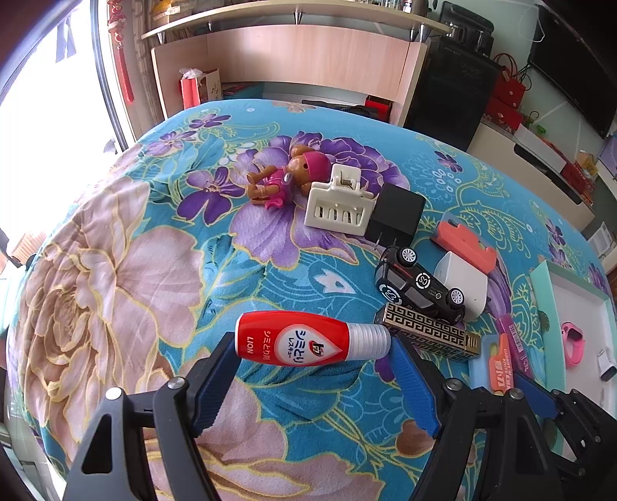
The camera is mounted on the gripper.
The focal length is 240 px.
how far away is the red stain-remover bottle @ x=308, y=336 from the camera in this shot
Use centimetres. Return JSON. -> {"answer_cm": 10.3}
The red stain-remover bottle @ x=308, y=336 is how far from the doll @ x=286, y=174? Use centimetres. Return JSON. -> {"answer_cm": 14.0}
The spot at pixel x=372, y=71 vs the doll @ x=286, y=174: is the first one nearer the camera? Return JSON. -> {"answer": false}
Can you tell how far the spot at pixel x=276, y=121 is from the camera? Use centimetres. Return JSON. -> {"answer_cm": 29.3}
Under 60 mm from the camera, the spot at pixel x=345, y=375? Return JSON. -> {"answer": false}
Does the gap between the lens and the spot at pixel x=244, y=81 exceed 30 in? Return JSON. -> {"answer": true}
